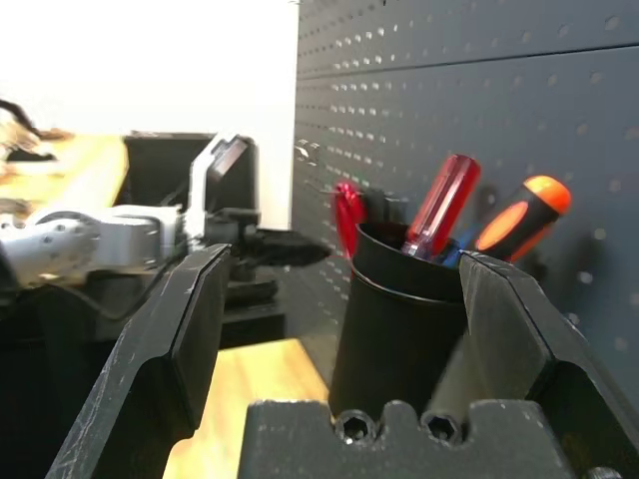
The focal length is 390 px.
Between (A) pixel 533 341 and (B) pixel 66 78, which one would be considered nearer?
(A) pixel 533 341

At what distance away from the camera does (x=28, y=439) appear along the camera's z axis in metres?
0.806

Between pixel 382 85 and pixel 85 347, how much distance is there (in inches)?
29.89

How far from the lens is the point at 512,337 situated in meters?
0.092

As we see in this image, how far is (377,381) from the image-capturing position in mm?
220

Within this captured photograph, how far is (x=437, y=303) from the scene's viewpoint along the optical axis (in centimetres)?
19.7

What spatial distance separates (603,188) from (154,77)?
145.3cm

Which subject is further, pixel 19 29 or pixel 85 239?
pixel 19 29

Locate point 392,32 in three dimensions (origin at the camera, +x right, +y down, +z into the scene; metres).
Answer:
(0.072, -0.185, 0.358)

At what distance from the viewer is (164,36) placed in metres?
1.326

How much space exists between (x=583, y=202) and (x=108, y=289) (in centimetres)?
106.9

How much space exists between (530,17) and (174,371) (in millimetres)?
264

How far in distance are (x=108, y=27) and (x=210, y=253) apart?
1.491m

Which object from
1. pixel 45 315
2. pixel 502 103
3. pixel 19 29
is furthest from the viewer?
pixel 19 29

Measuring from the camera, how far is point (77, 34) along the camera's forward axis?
126.7 cm

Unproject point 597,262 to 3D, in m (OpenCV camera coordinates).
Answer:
(0.145, 0.014, 0.201)

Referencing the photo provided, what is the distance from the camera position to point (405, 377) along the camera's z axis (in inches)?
8.49

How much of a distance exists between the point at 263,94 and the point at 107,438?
1.522 meters

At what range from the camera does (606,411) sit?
6.8 centimetres

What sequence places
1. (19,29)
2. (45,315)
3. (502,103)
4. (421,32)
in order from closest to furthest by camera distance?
(502,103) < (421,32) < (45,315) < (19,29)

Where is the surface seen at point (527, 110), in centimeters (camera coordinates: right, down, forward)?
(12.7, -7.5, 23.3)

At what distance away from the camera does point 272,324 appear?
0.957m

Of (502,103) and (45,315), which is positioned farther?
(45,315)
